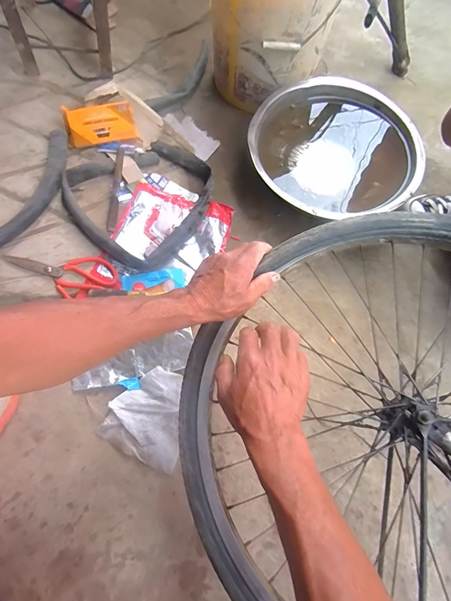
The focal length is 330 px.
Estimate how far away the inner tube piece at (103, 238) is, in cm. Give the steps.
Endpoints: (61, 197), (210, 197)
Physical span ~ 32.3 cm
Span in pixels = 210 - 61 = 149 px
Distance = focal length * physical span / span in pixels = 330 * 32.3 / 149 = 71.5 cm
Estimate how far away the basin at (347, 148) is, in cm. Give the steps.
Endpoints: (247, 145), (424, 146)
Physical span ~ 40.8 cm
Span in pixels = sqrt((424 - 247)**2 + (146 - 145)**2) = 177 px
Distance = focal length * physical span / span in pixels = 330 * 40.8 / 177 = 76.1 cm
